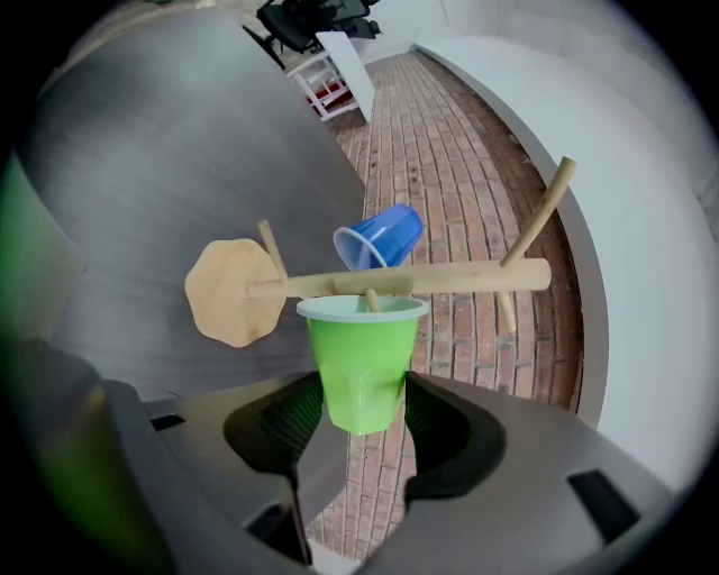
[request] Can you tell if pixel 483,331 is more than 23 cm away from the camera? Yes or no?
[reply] Yes
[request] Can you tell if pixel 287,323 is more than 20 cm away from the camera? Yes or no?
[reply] Yes
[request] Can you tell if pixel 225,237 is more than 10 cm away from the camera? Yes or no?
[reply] Yes
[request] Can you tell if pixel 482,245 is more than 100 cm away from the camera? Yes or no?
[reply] No
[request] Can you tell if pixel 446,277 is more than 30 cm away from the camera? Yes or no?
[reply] No
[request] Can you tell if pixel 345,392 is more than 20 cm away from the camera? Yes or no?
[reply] No
